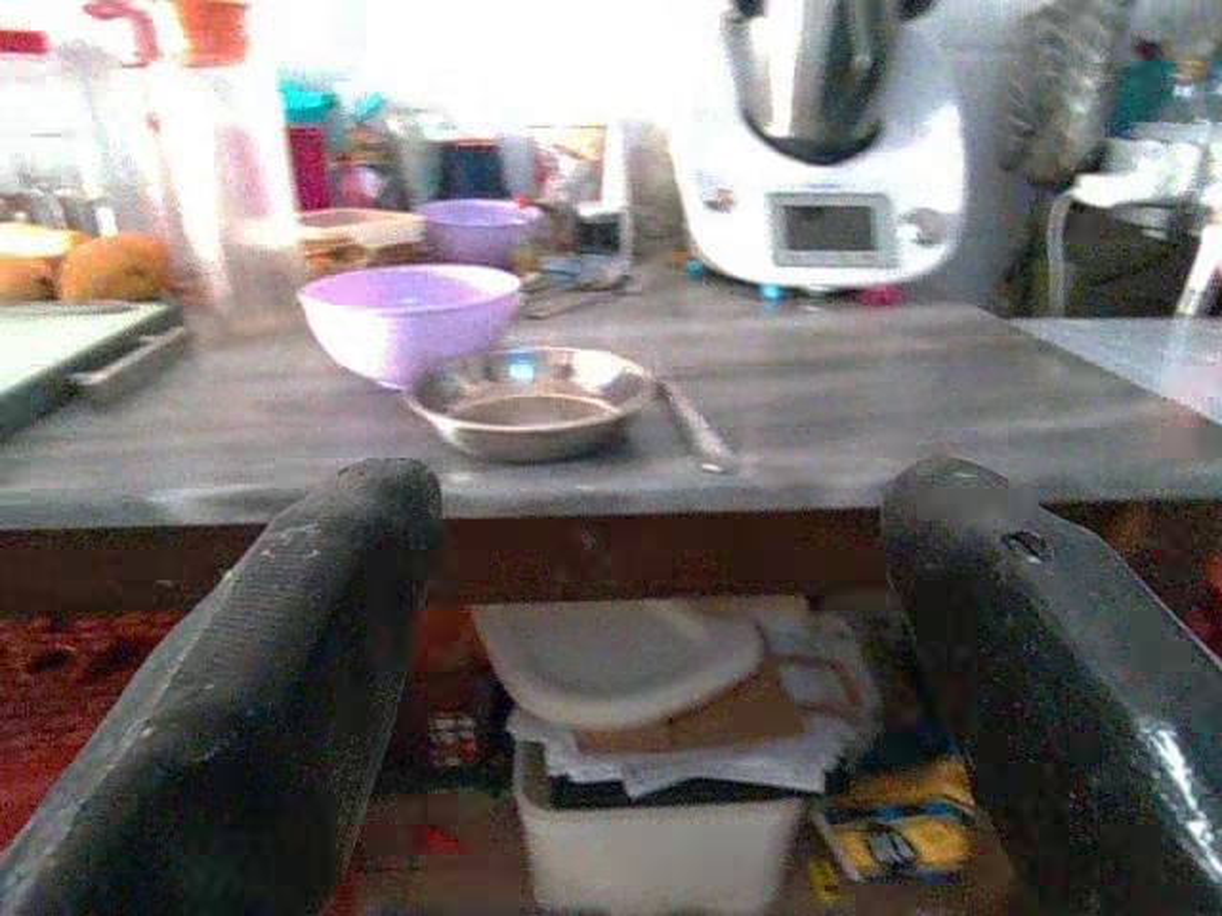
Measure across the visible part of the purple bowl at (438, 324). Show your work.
Real span ≈ 12.9 cm
Edge pixels: (313, 334), (511, 319)
Apparent span = sqrt((511 - 313)^2 + (334 - 319)^2) = 199 px
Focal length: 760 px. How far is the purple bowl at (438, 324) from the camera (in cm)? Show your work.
Depth = focal length * real span / apparent span = 760 * 12.9 / 199 = 49.3 cm
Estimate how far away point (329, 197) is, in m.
0.86
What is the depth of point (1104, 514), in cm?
41.1
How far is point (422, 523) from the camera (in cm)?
9.2
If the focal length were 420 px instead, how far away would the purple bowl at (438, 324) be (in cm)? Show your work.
Depth = focal length * real span / apparent span = 420 * 12.9 / 199 = 27.2 cm
